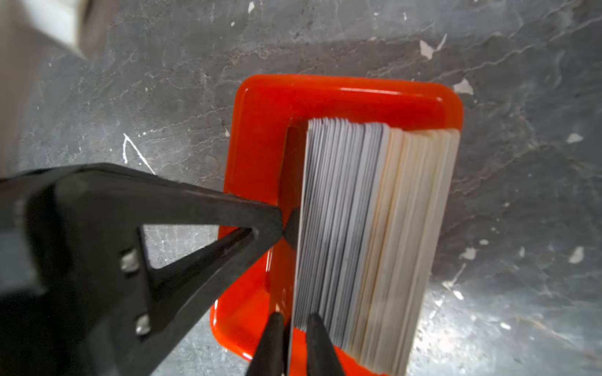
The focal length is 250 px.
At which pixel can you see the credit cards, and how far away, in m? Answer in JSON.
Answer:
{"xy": [358, 230], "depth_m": 0.094}

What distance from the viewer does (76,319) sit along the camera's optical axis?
67 mm

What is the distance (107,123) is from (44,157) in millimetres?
135

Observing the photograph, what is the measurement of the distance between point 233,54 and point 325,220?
0.432 feet

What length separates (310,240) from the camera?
101 millimetres

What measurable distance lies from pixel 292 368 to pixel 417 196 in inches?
3.81

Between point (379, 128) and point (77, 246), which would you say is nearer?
point (77, 246)

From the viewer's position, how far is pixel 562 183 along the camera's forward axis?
10.6 centimetres

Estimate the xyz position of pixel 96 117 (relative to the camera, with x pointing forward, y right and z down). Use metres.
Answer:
(0.235, -0.200, -0.064)

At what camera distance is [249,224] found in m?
0.11

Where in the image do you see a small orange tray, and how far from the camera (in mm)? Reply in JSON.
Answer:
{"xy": [263, 116], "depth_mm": 129}

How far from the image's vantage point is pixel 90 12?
73mm

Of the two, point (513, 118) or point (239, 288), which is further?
point (239, 288)

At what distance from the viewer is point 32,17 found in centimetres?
6.3

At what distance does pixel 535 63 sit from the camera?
0.11 metres

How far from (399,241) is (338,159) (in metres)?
0.04

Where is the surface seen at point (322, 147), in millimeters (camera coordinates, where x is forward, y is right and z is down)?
(97, 8, -15)

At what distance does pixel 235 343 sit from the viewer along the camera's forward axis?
0.429 ft

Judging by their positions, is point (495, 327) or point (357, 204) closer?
point (357, 204)
